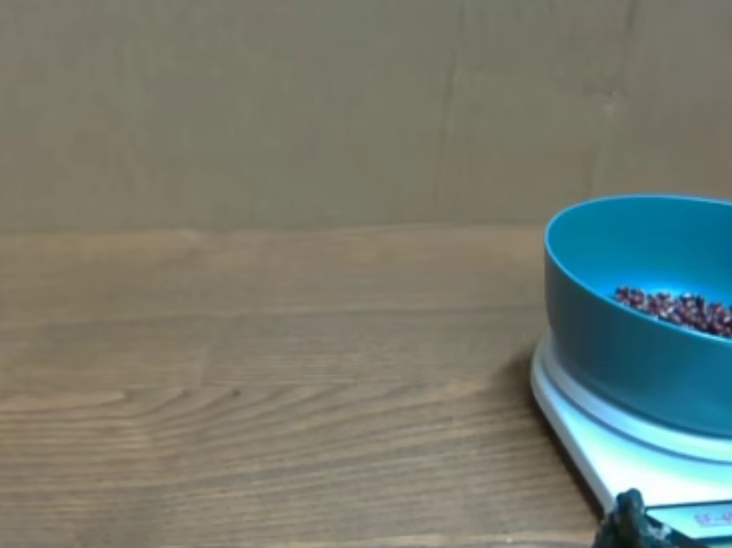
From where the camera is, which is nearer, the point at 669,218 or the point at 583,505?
the point at 583,505

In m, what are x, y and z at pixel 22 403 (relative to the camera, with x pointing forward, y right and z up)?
(0.365, -0.206, -0.077)

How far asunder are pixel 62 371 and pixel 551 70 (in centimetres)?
46.8

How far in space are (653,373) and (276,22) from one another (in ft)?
1.315

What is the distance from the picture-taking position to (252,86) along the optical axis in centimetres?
55.8

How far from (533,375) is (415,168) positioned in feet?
0.917

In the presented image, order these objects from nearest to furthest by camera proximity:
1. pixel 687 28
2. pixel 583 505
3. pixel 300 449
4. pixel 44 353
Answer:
pixel 583 505
pixel 300 449
pixel 44 353
pixel 687 28

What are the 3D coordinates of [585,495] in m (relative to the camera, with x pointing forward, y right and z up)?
(0.330, 0.109, -0.111)

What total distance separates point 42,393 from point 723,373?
0.359 metres

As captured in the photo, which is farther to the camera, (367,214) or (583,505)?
(367,214)

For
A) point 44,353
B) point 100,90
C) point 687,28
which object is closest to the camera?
point 44,353

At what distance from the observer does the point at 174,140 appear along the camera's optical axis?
56.9 centimetres

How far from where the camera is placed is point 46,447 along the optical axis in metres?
0.334

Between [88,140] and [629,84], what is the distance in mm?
480

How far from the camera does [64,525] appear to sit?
0.946 feet

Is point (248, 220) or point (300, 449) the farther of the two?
point (248, 220)

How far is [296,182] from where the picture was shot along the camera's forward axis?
0.603m

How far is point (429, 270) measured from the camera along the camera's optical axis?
547mm

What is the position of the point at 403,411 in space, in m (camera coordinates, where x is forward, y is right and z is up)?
(0.381, 0.021, -0.081)

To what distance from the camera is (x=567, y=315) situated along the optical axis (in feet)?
1.092

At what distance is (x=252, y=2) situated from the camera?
20.81 inches

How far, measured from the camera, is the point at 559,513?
1.048 ft

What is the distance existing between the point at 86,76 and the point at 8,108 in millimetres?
76
